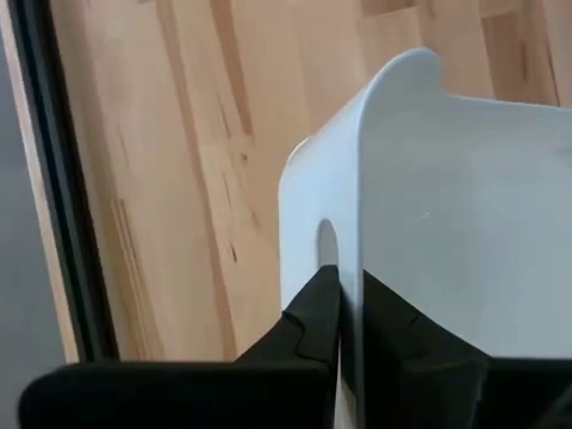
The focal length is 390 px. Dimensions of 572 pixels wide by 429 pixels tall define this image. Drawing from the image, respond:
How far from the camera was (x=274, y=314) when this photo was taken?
0.991 feet

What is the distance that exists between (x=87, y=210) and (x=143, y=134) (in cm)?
7.6

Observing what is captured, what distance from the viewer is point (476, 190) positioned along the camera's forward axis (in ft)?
0.571

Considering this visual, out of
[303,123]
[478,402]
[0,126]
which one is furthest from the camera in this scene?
[0,126]

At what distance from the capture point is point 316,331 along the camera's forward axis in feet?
0.216

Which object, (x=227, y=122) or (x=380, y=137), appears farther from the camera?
(x=227, y=122)

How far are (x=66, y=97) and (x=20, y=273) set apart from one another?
1.018m

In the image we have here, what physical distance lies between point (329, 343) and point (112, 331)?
11.78 inches

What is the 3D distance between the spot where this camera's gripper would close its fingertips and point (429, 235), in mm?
77

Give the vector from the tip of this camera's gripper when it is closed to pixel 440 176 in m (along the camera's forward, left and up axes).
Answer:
(0.058, -0.051, 0.037)

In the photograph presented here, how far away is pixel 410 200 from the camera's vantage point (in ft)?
0.538

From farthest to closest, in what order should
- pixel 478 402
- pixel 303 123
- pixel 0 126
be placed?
pixel 0 126, pixel 303 123, pixel 478 402

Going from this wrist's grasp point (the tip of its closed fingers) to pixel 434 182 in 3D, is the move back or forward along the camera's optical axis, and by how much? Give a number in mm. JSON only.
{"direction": "forward", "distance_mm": 58}

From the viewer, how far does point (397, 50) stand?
281mm

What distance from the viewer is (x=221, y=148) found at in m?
0.301

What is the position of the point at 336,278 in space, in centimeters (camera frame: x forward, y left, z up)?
(9.3, -1.2, -1.5)

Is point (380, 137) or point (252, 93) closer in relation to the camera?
point (380, 137)

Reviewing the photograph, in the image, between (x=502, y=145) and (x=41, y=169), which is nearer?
(x=502, y=145)

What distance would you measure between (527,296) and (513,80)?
0.170 meters

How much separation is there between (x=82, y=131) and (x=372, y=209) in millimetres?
258

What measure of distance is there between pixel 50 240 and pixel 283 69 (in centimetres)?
22.6

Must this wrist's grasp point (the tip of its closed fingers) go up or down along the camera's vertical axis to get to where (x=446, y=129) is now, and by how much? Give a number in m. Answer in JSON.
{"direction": "up", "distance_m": 0.057}

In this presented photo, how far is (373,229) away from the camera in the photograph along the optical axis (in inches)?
6.26

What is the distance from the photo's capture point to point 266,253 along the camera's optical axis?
300 mm

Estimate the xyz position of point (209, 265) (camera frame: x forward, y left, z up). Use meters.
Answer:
(0.307, 0.060, -0.040)

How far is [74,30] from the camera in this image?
1.023 ft

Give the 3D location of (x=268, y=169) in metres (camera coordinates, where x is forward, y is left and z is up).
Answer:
(0.297, 0.013, 0.034)
